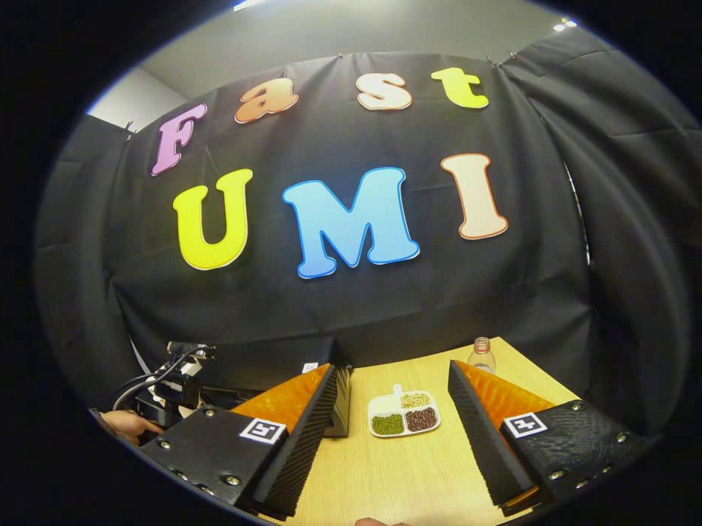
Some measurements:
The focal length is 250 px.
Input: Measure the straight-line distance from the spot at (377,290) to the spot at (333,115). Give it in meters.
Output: Approximately 0.561 m.
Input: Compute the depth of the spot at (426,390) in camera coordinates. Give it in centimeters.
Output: Approximately 49.5 cm.
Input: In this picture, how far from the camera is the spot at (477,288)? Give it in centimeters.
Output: Approximately 59.1 cm.
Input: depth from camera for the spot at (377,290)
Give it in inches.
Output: Approximately 23.8 in.
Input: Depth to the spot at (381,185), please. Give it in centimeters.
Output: Approximately 56.4 cm.
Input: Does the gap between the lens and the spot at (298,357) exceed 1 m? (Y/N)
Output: N.
